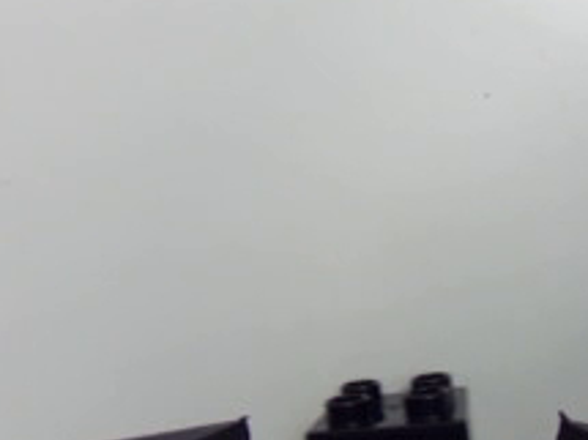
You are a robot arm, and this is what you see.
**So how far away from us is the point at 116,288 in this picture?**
6.3 in

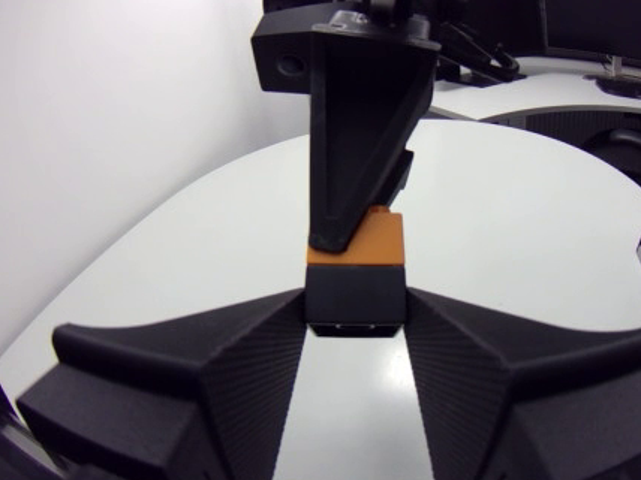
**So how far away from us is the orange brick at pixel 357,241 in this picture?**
4.2 in

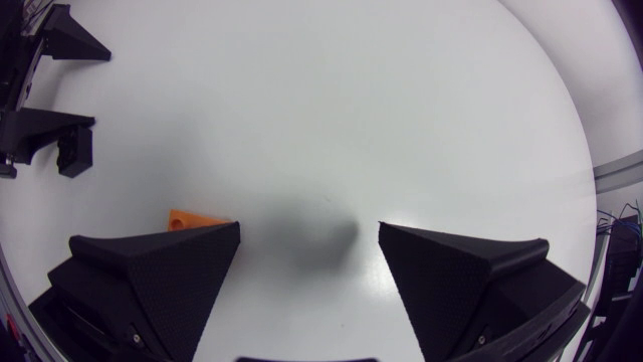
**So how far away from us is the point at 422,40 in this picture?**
6.8 in

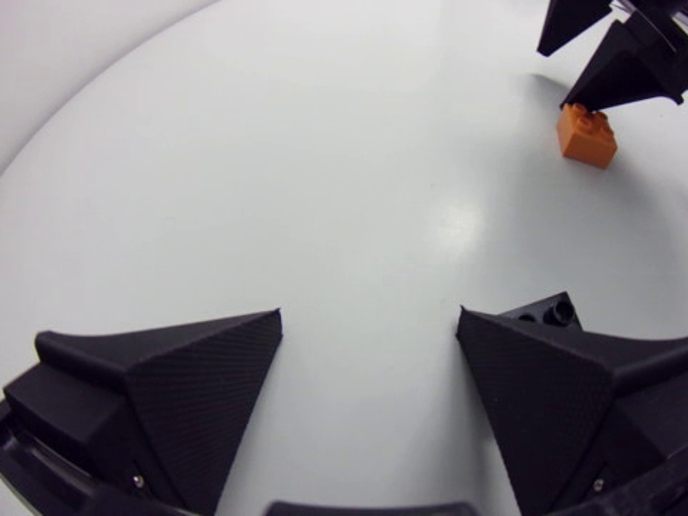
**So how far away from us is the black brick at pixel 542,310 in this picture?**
4.0 in

